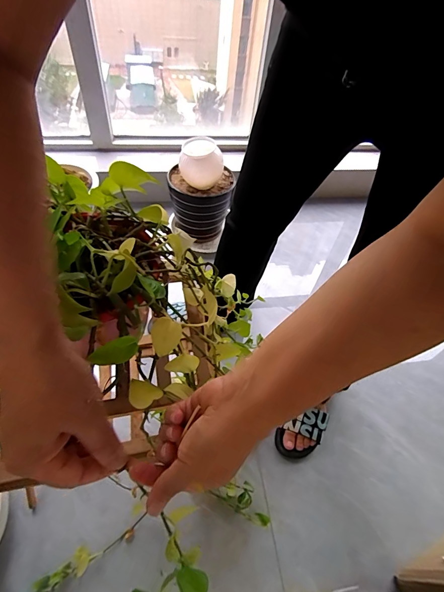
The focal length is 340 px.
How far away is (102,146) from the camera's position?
4.315 ft

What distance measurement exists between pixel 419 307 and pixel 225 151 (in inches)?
43.86

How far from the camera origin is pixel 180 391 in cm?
42.6

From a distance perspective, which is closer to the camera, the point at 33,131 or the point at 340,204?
the point at 33,131

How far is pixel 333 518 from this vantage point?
2.485 ft

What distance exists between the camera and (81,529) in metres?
0.700

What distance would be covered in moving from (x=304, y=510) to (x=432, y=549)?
0.283m

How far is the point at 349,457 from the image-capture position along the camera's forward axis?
84.1 centimetres

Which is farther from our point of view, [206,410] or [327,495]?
[327,495]

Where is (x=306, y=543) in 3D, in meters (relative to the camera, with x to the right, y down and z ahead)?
(0.180, 0.528, 0.719)

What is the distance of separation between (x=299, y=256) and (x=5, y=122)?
124.7 centimetres

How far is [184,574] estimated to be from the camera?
14.93 inches

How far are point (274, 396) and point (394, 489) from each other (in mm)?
769

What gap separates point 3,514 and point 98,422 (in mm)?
637

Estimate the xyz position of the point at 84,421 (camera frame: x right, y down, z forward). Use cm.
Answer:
(-9.0, 8.2, 22.1)

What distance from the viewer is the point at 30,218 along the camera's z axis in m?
0.228

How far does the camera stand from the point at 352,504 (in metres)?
0.782

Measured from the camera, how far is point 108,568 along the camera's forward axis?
2.194 ft

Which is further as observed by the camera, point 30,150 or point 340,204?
point 340,204

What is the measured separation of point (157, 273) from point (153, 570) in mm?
642

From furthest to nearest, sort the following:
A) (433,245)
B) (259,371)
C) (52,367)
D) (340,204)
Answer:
(340,204) → (259,371) → (433,245) → (52,367)

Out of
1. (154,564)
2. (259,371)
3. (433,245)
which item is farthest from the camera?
(154,564)

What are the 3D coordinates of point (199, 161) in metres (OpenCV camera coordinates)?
(-0.067, -0.403, 1.011)
